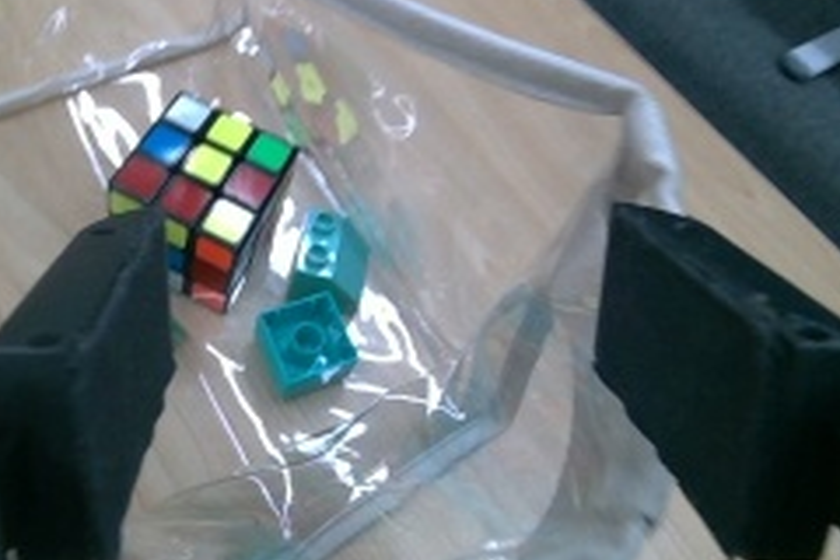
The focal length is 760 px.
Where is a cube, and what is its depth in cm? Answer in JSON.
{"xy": [204, 169], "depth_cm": 29.2}
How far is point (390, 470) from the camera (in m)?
0.301
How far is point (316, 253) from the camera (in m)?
0.316
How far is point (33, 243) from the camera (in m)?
0.326
